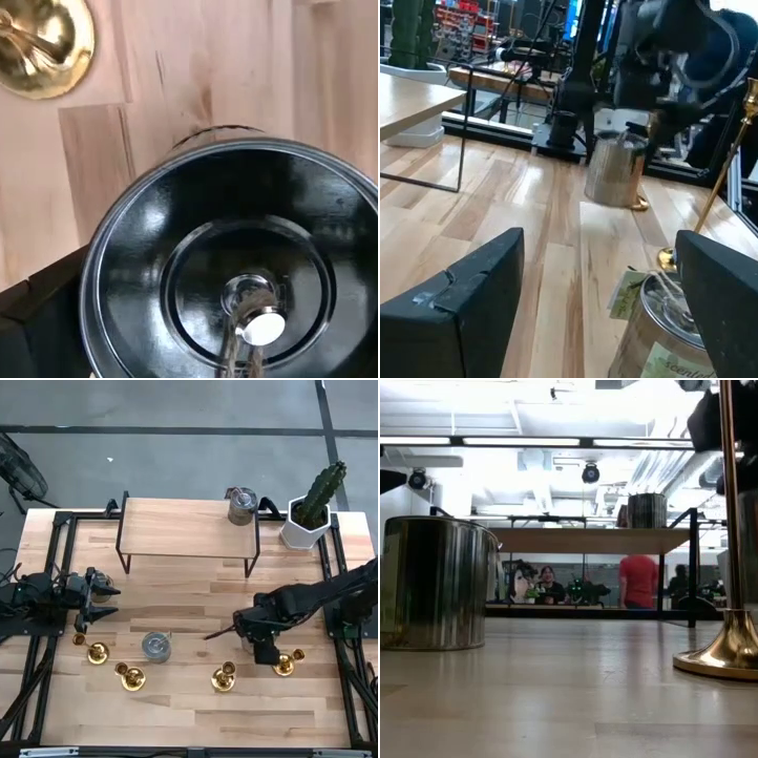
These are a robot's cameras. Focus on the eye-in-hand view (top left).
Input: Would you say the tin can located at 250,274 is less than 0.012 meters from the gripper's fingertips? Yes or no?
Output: no
